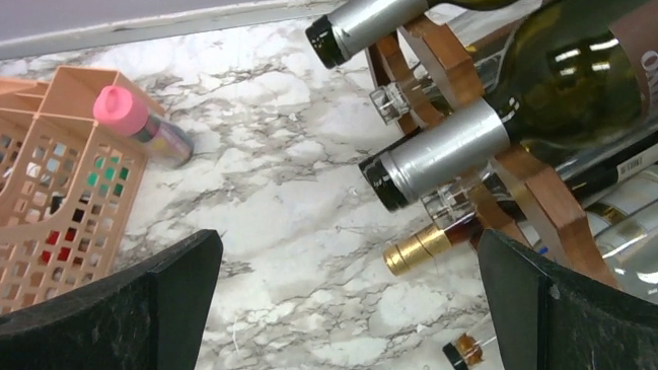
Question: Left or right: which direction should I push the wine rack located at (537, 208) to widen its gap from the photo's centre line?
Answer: right

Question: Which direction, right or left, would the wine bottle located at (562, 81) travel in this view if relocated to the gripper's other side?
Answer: left

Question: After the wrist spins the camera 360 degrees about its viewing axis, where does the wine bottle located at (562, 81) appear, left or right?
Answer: right

